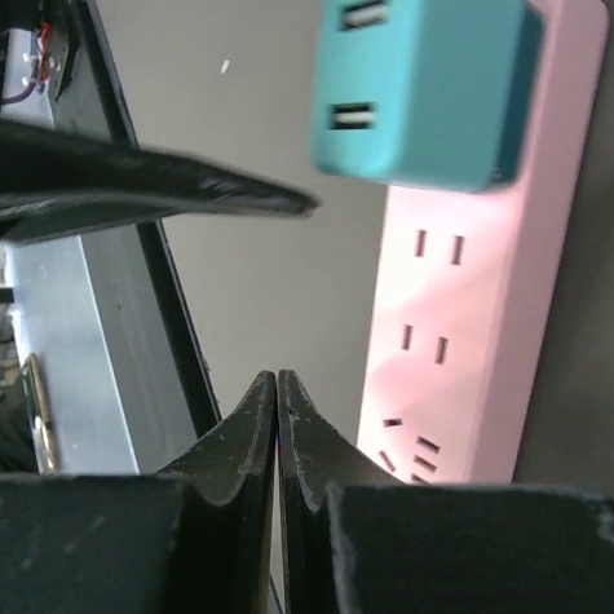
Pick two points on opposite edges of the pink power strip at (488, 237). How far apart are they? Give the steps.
Real size: about 4.8 cm
Edges: (386, 216), (560, 253)
Size in pixels = sqrt((560 - 386)^2 + (253 - 216)^2) = 178 px
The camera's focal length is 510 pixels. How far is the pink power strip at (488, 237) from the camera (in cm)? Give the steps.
Depth = focal length * real size / size in pixels = 510 * 4.8 / 178 = 13.8 cm
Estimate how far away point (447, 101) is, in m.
0.094
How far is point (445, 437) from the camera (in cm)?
14.2
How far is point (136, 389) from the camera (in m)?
0.411
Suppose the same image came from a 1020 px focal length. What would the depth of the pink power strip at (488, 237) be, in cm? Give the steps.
Depth = focal length * real size / size in pixels = 1020 * 4.8 / 178 = 27.5 cm
